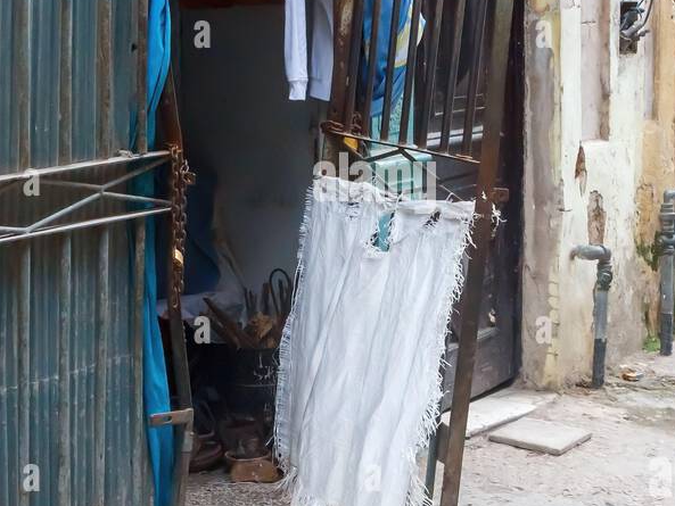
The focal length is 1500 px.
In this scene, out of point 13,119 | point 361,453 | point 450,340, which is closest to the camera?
point 13,119

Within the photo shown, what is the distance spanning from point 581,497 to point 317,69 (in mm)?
1992

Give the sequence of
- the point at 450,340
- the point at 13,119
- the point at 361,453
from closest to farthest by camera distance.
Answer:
the point at 13,119 → the point at 361,453 → the point at 450,340

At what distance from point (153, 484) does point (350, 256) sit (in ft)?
3.43

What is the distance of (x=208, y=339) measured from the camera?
643 centimetres

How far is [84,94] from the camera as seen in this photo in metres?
4.53

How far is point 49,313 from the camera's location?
14.8 ft

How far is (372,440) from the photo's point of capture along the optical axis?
5.01 metres

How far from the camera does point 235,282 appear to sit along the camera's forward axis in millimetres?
6738

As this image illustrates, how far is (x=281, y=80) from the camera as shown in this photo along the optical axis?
644cm

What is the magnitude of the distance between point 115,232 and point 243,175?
6.56 ft

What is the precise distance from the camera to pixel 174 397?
19.5ft

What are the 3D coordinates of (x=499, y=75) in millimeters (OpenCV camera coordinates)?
(497, -546, 4589)

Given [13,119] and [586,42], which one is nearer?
[13,119]

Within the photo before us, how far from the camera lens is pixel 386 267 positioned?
5.08m

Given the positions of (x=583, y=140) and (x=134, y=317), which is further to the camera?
(x=583, y=140)

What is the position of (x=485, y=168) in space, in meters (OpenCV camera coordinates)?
(0.46, -0.26, 4.60)

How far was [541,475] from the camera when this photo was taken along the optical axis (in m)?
6.21

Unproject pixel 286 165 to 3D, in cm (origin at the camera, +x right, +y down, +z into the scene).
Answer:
(-22, -38, 648)

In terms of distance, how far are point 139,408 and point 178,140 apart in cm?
87

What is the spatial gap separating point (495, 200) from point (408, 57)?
0.75m

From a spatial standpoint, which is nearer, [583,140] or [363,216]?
[363,216]

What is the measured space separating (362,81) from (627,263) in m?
2.82
